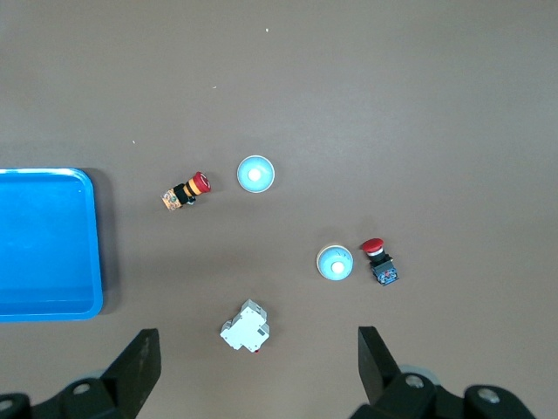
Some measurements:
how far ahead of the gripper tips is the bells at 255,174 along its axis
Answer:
395 mm
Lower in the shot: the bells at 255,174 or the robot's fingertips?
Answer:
The robot's fingertips
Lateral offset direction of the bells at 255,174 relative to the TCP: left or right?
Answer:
Left
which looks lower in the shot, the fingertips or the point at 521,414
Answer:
The point at 521,414
